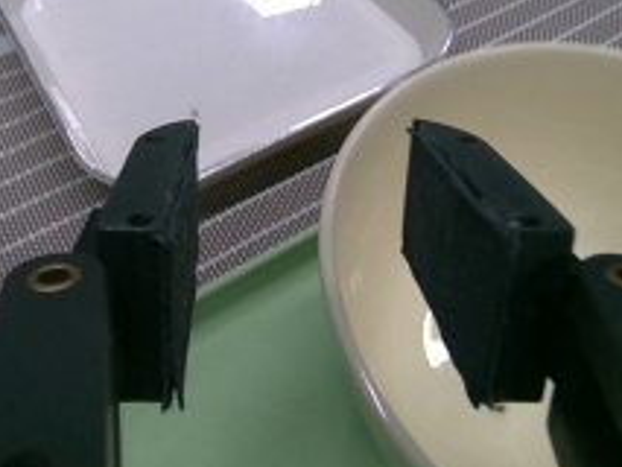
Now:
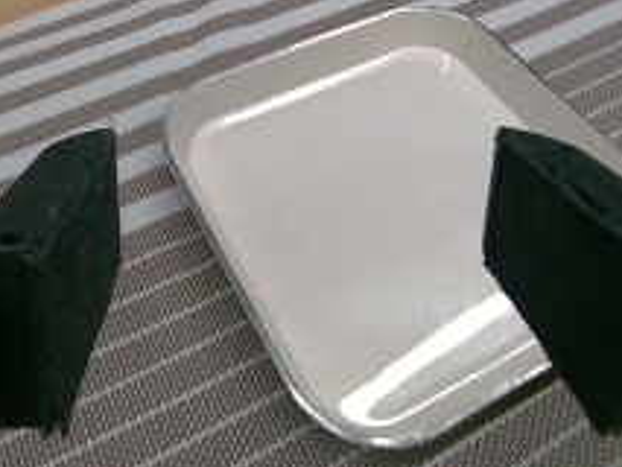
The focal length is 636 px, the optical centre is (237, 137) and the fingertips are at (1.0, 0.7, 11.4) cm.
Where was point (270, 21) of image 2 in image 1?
out of view
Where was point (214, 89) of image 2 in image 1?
out of view
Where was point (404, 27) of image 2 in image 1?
out of view
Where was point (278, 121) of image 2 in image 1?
out of view
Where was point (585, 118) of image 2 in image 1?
out of view
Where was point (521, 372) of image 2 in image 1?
[290, 126]
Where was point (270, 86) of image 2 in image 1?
out of view
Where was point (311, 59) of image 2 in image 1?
out of view
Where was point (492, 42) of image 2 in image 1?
out of view
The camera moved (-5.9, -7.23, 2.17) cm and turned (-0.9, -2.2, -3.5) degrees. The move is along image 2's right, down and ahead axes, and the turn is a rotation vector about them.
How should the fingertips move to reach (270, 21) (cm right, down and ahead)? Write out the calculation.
Same point in image 1: out of view, so can't triangulate
Depth by eye ≈ 30.6 cm
Right of the camera = (x - centre x) * depth / focal length = (270 - 237) * 30.6 / 636 = 1.6 cm
Down from the camera = (y - centre y) * depth / focal length = (21 - 137) * 30.6 / 636 = -5.6 cm
Offset = (right, down, depth) - fingertips = (1.6, -5.6, 30.6) - (1.0, 0.7, 11.4) = (0.6, -6.3, 19.2) cm
Would closing now pinch that exact spot? no
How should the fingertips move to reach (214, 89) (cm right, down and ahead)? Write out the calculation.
Same point in image 1: out of view, so can't triangulate
Depth by eye ≈ 26.2 cm
Right of the camera = (x - centre x) * depth / focal length = (214 - 237) * 26.2 / 636 = -0.9 cm
Down from the camera = (y - centre y) * depth / focal length = (89 - 137) * 26.2 / 636 = -2.0 cm
Offset = (right, down, depth) - fingertips = (-0.9, -2.0, 26.2) - (1.0, 0.7, 11.4) = (-1.9, -2.7, 14.8) cm
Would closing now pinch that exact spot? no
